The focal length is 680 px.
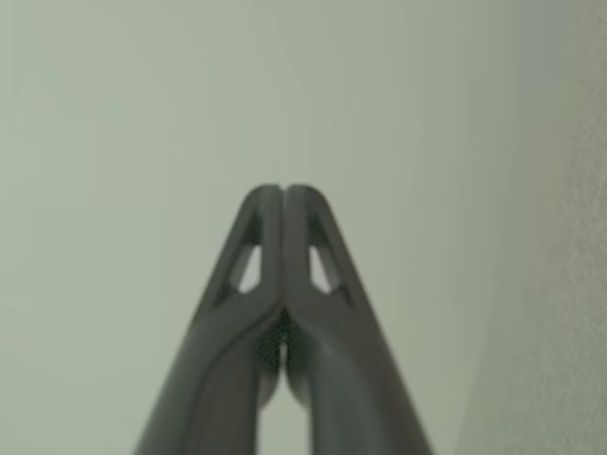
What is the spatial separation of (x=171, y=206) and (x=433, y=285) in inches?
14.47

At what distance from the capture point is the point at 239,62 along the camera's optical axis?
71.4 centimetres

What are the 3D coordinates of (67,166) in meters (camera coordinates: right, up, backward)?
(-0.287, 0.076, -0.812)

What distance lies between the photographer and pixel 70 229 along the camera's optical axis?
87.9 centimetres

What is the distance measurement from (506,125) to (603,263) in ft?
1.547

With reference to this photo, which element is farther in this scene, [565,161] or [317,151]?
[317,151]

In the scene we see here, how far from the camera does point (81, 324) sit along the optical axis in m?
1.004

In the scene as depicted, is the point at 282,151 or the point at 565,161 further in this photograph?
the point at 282,151

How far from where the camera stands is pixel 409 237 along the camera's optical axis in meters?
0.873

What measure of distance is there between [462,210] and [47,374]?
27.53 inches

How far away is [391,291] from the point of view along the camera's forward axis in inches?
36.80

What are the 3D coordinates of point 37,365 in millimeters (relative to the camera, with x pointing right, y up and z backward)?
(-416, -213, -1067)

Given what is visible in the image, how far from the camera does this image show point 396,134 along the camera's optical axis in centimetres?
77.0

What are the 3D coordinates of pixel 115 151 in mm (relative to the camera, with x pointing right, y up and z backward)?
(-225, 93, -796)

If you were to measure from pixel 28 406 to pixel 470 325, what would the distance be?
0.733m

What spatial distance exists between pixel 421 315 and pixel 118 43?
0.555 m

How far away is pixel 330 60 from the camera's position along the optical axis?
0.711 m

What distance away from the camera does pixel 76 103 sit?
0.753m

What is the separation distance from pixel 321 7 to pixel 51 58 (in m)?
0.300

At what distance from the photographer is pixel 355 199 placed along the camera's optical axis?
83.3 centimetres
